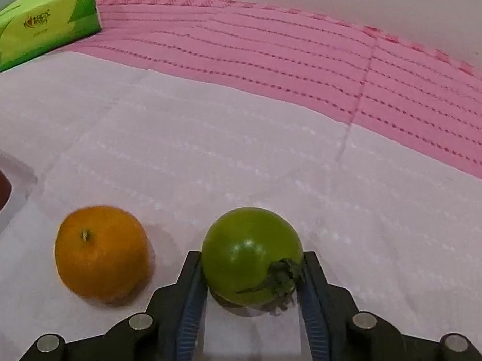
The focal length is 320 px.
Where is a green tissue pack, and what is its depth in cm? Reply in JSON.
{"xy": [44, 20], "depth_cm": 25.3}
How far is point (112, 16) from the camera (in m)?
0.324
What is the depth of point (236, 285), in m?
0.101
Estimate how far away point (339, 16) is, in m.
0.281
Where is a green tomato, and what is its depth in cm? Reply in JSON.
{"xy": [250, 254], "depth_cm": 10.0}
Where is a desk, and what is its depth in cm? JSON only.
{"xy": [232, 139], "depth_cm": 17.8}
